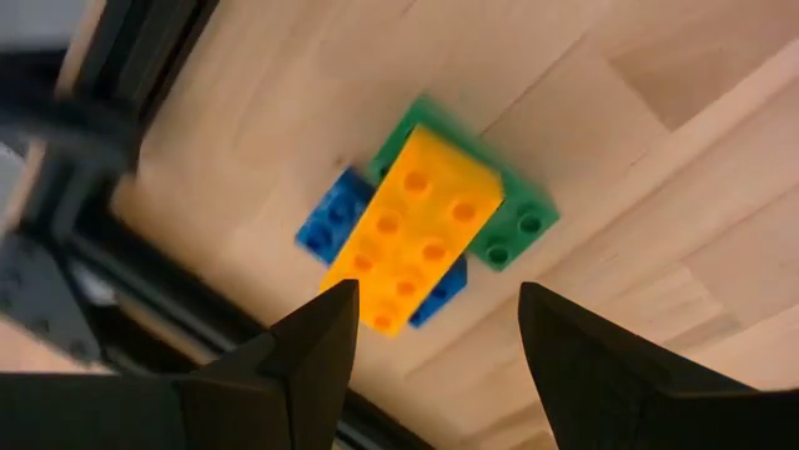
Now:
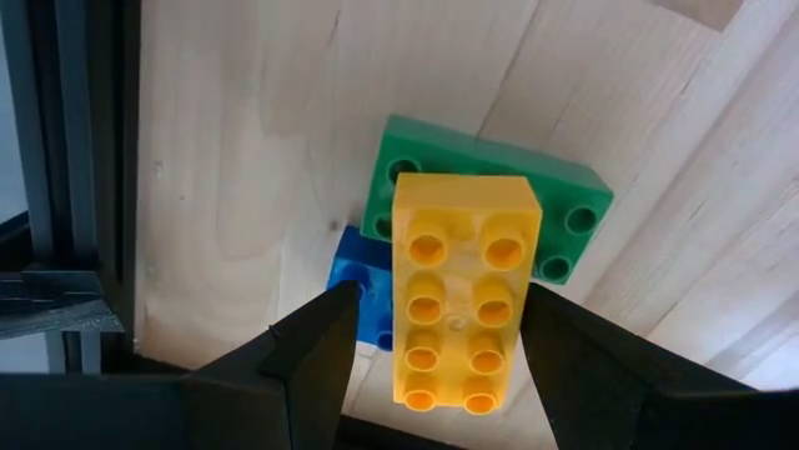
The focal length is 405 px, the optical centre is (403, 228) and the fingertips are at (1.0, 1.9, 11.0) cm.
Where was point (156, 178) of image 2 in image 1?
[204, 66]
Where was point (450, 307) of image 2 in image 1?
[404, 236]
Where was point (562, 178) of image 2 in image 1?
[529, 189]
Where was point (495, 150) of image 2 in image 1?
[490, 150]
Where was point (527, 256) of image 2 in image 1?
[476, 225]
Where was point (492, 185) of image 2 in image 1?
[476, 168]
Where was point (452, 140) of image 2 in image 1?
[462, 129]
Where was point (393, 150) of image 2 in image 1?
[415, 120]
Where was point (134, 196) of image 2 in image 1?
[177, 72]
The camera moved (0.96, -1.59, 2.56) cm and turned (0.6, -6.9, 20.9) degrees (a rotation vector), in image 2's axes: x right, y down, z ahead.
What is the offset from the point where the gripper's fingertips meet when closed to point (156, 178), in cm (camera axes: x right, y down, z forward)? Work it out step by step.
In image 1: (204, 66)
Lens distortion: small
With the camera's turn undone = (204, 66) rotated by (-0.6, 6.9, -20.9) degrees = (221, 148)
Disparity in x = 221 - 156 = 65 px
Pixels from centre = 221 - 403 = -182 px
Depth = (focal length × move right - pixels from centre × move ahead) / disparity = (405 × 0.96 - (-182) × 2.56) / 65 = (388.8 - (-465.92)) / 65 = 854.72 / 65 = 13.1 cm
Right of the camera = (x - centre x) × depth / focal length = (156 - 403) × 13.1 / 405 = -8.0 cm
Down from the camera = (y - centre y) × depth / focal length = (178 - 228) × 13.1 / 405 = -1.6 cm
Offset = (right, down, depth) - fingertips = (-8.0, -1.6, 13.1) - (1.0, 1.9, 11.0) = (-9.0, -3.5, 2.1) cm
Between the fingers? no
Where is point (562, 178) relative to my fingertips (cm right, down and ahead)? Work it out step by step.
In image 1: (529, 189)
Lens distortion: small
With the camera's turn undone = (529, 189) rotated by (-0.6, 6.9, -20.9) degrees = (561, 138)
Disparity in y = 138 - 178 = -40 px
Pixels from centre = 138 - 228 = -90 px
Depth = (focal length × move down - pixels from centre × move ahead) / disparity = (405 × (-1.59) - (-90) × 2.56) / (-40) = (-643.95 - (-230.4)) / (-40) = -413.55 / (-40) = 10.3 cm
Right of the camera = (x - centre x) × depth / focal length = (562 - 403) × 10.3 / 405 = 4.0 cm
Down from the camera = (y - centre y) × depth / focal length = (178 - 228) × 10.3 / 405 = -1.3 cm
Offset = (right, down, depth) - fingertips = (4.0, -1.3, 10.3) - (1.0, 1.9, 11.0) = (3.0, -3.2, -0.7) cm
Between the fingers? no
